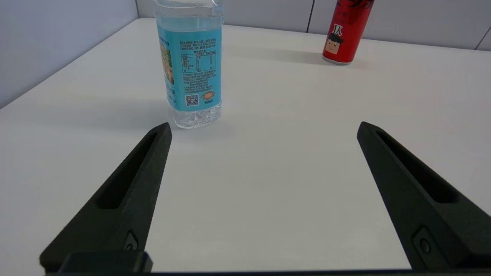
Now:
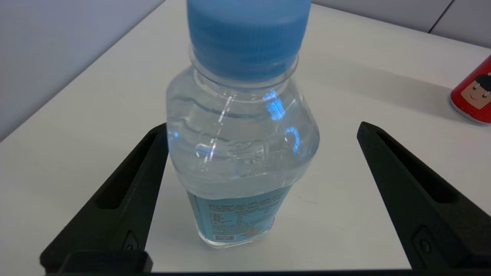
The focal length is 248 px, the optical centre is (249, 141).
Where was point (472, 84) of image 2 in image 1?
[328, 41]
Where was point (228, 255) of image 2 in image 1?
[197, 130]
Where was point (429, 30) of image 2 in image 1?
[306, 31]
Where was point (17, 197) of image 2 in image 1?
[36, 126]
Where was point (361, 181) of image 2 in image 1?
[275, 93]
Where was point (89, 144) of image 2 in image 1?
[83, 98]
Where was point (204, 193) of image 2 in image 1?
[177, 27]
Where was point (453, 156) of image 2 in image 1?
[328, 78]
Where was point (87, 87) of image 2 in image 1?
[72, 74]
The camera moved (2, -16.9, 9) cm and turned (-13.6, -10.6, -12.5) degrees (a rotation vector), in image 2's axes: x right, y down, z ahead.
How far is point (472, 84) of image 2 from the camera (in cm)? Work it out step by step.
In image 1: (328, 41)
Lens distortion: small
With the camera's turn undone = (328, 41) rotated by (13.6, 10.6, 12.5) degrees = (431, -19)
Shift in y = -19 − 84 = -103 px
Pixels from centre = -19 − 141 = -160 px
Depth = (focal length × move down − pixels from centre × move ahead) / shift = (248 × (-16.9) − (-160) × 9) / (-103) = (-4191.2 − (-1440)) / (-103) = -2751.2 / (-103) = 26.7 cm
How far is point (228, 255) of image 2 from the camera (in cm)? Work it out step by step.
In image 1: (197, 130)
Lens distortion: small
With the camera's turn undone = (197, 130) rotated by (13.6, 10.6, 12.5) degrees = (252, 64)
Shift in y = 64 − 255 = -191 px
Pixels from centre = 64 − 141 = -77 px
Depth = (focal length × move down − pixels from centre × move ahead) / shift = (248 × (-16.9) − (-77) × 9) / (-191) = (-4191.2 − (-693)) / (-191) = -3498.2 / (-191) = 18.3 cm
